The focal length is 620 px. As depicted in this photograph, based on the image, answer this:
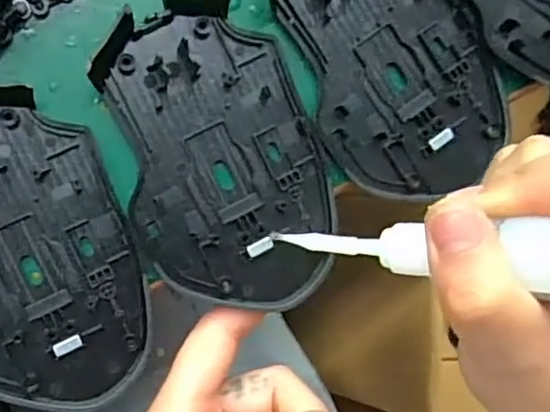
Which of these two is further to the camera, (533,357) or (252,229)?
(252,229)

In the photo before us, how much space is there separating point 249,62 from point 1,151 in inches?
3.74

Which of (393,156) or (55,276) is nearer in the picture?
(55,276)

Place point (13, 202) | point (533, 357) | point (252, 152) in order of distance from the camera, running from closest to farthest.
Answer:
point (533, 357)
point (13, 202)
point (252, 152)

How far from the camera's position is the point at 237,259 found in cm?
22.9

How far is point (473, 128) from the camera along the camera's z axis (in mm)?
253

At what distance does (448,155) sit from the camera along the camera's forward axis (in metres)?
0.251

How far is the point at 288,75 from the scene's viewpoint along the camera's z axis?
0.234m

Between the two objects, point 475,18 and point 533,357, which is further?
point 475,18

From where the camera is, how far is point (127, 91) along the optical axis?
21.9cm

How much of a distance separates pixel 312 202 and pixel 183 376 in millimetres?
82

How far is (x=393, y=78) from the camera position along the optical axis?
0.805 ft

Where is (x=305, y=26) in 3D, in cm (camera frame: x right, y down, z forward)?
(1.0, -6.6, 23.6)

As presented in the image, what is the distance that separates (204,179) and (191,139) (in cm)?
1.5

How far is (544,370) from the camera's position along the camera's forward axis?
19.1 cm

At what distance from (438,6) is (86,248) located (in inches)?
6.41

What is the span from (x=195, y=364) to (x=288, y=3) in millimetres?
138

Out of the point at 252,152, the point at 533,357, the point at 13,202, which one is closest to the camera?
the point at 533,357

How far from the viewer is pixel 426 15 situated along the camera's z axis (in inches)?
9.82

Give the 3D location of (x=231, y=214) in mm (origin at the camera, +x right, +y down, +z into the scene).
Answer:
(-17, 3, 228)

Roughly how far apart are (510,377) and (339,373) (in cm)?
27.4

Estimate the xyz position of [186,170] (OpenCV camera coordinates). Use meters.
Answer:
(-0.033, -0.013, 0.225)

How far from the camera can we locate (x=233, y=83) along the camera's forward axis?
230 millimetres
